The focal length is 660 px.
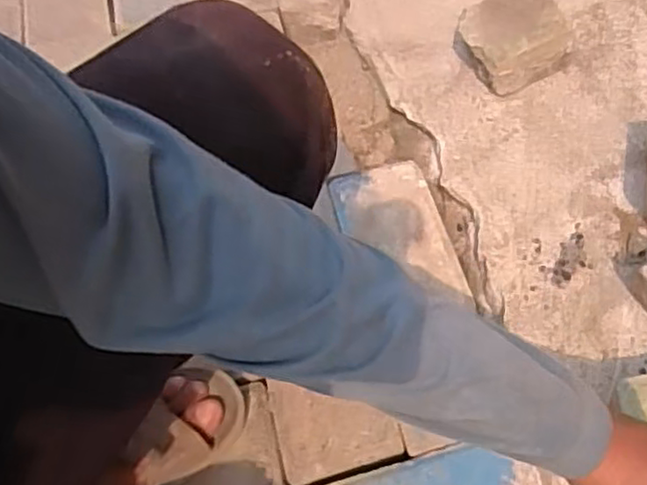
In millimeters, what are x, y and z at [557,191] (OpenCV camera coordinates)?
(251, -55, 672)

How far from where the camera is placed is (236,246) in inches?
11.56

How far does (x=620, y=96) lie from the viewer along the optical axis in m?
0.71

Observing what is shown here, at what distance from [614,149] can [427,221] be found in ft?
0.72

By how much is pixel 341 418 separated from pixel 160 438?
144 mm

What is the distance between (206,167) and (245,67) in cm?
7.4

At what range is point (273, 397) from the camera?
62.3 cm

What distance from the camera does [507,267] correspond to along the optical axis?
64.1 centimetres

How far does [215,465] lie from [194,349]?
1.004 feet

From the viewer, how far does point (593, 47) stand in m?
0.75

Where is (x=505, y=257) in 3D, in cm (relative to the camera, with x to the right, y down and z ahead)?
(18.7, 1.5, 64.9)

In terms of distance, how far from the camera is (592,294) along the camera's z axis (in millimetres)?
600

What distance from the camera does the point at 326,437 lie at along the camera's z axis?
58.8cm

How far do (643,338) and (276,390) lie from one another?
1.120ft

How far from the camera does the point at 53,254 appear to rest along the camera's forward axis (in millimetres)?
265

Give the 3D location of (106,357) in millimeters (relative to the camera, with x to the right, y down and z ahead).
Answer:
(-107, 61, 381)

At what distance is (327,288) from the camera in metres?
0.30
